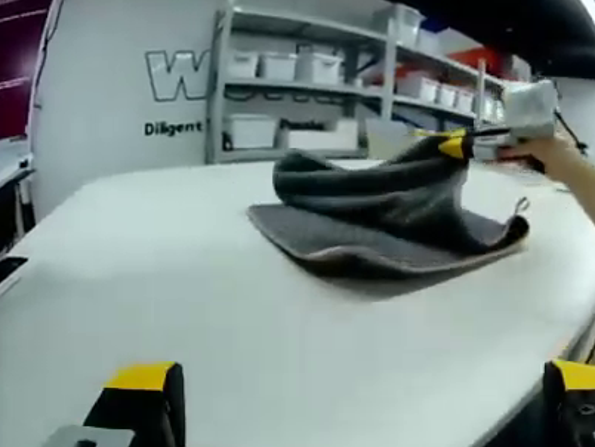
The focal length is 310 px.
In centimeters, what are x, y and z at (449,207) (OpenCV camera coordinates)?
(20.6, -2.2, 39.5)

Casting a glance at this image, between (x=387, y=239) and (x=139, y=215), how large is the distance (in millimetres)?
423

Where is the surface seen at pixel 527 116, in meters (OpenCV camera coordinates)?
(0.274, -0.137, 0.293)

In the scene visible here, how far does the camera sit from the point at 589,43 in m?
2.74

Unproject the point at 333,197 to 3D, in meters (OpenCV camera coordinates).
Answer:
(0.055, -0.039, 0.476)

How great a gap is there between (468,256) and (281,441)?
0.29 metres

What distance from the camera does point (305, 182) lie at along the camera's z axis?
1.648 feet

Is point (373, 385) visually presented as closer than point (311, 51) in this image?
Yes

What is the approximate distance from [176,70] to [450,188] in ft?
9.01

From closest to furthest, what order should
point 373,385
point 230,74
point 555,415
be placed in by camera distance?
point 555,415 < point 373,385 < point 230,74

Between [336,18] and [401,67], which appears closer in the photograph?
[336,18]

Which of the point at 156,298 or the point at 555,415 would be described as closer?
the point at 555,415

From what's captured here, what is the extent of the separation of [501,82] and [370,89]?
249.5 centimetres

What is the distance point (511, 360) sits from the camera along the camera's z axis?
0.16 m

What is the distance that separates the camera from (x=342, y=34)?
251.6 centimetres

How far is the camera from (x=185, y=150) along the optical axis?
2677mm

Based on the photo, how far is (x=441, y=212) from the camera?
0.40 metres

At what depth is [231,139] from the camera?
2.47 meters

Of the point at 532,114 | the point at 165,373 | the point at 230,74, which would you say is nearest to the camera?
the point at 165,373

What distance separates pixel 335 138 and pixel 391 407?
9.208ft

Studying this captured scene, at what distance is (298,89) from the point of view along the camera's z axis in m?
2.86

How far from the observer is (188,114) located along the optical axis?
102.16 inches

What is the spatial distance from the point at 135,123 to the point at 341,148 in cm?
190.5
